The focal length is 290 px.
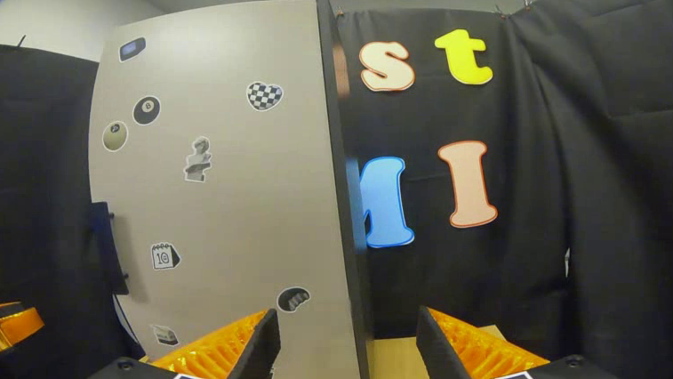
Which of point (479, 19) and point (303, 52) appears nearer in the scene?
point (303, 52)

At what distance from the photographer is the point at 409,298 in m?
0.834

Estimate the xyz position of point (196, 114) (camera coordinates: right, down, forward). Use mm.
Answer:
(-188, -115, 338)

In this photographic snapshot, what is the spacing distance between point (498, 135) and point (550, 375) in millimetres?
958

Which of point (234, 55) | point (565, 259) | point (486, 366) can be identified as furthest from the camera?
point (565, 259)

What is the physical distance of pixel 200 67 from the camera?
33.6cm

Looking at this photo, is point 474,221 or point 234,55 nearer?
point 234,55

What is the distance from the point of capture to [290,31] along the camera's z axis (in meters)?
0.349

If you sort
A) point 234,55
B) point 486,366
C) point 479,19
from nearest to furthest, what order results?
point 486,366 → point 234,55 → point 479,19

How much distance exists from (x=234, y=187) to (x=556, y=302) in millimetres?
1018

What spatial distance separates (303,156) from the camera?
0.356 m

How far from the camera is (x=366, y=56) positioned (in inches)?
34.82

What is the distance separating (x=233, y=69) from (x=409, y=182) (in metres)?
0.650

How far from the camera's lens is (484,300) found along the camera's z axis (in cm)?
80.5

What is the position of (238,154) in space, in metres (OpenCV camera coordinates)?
(-0.125, -0.051, 0.347)

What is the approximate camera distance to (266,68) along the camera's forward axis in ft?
1.138

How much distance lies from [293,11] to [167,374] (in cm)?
47.3

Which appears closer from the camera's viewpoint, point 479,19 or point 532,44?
point 532,44

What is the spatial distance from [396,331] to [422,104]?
0.869 meters

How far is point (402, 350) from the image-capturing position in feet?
2.327

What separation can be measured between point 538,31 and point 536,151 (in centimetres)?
54.3

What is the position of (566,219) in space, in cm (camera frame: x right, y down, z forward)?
(71.7, 10.0, 67.0)

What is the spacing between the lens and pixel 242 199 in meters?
0.349
